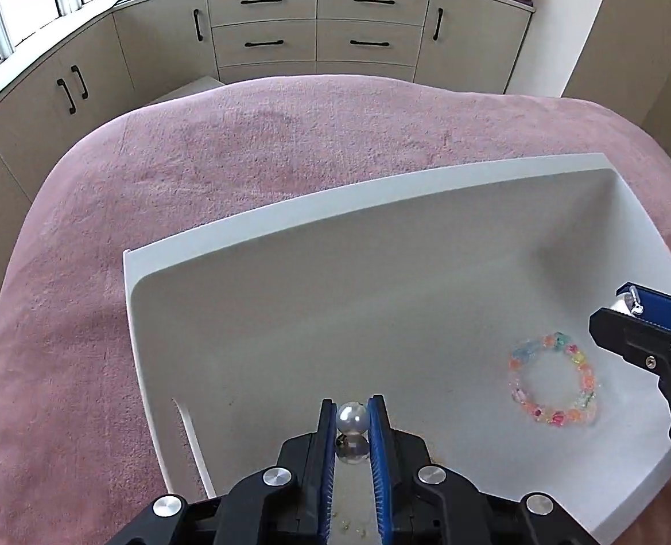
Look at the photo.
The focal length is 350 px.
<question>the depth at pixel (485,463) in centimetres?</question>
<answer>17.8 cm</answer>
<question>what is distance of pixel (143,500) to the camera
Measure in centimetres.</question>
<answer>15.2 cm</answer>
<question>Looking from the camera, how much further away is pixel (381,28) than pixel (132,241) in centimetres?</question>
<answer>74.8 cm</answer>
